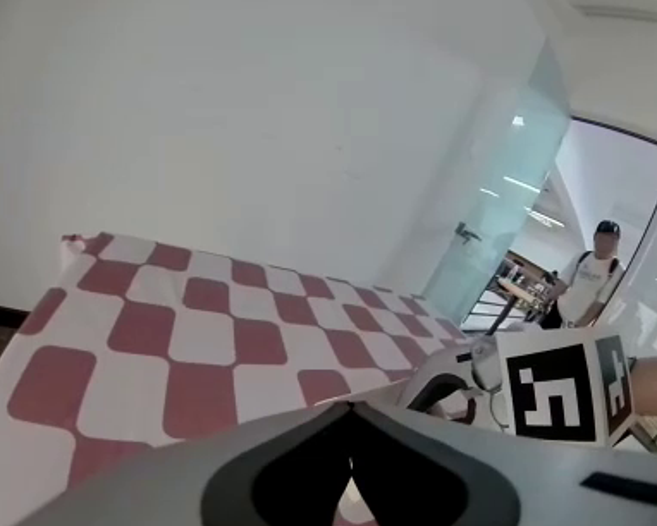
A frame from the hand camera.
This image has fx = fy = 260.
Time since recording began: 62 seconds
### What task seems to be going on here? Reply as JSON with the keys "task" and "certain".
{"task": "unclear; a gripper is held near a table covered with a cloth, with no object plainly in its grasp", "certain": false}

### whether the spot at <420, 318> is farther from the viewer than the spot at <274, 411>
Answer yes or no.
Yes

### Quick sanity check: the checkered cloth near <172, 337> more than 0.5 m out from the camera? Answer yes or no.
No

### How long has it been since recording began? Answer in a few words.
62 seconds

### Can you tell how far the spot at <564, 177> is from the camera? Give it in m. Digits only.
2.13

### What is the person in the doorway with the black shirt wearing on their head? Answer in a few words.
A dark cap, but the shirt is white.

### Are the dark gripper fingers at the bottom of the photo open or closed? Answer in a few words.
They look closed, tips together.

